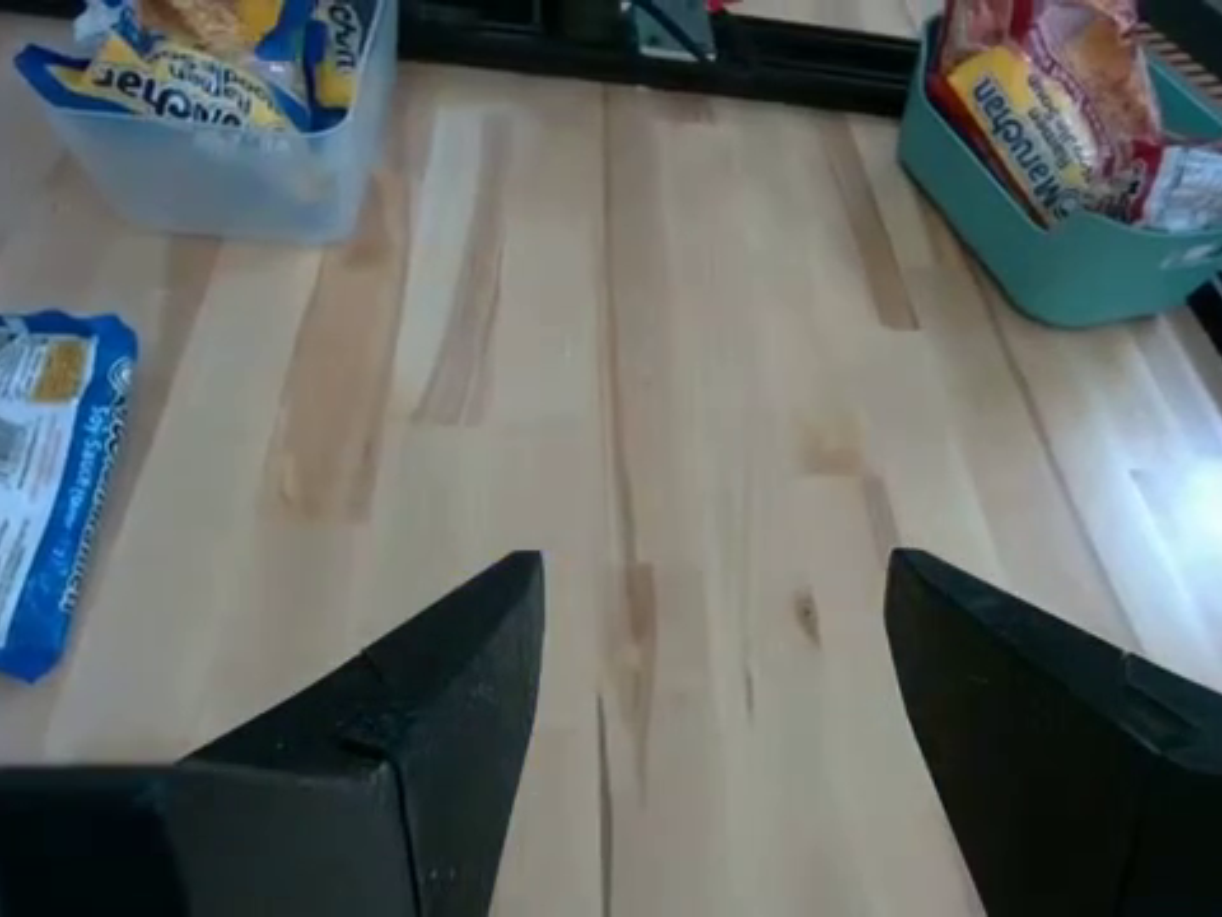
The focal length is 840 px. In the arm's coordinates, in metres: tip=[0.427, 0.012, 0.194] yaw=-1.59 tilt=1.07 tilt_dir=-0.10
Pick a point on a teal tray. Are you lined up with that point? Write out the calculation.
Teal tray: at (1095, 255)
Going straight down, the gripper lands at: (606, 913)
Error right in the image ≈ 0.226 m
Error up in the image ≈ 0.282 m
Image right, in the arm's axes = (cos(yaw), sin(yaw)) = (cos(-1.59), sin(-1.59)) = (-0.019, -1.000)
Image up, in the arm's axes = (-sin(yaw), cos(yaw)) = (1.000, -0.019)
Move = error right × image right + error up × image up = 0.226 × (-0.019, -1.000) + 0.282 × (1.000, -0.019) = (0.278, -0.231) m
Target = tip + move = (0.427, 0.012) + (0.278, -0.231) = (0.705, -0.219) m
Length of the move = √(0.278² + (-0.231)²) = 0.361 m
Lined up (within 0.02 m)? 0.361 ≥ 0.02, so no
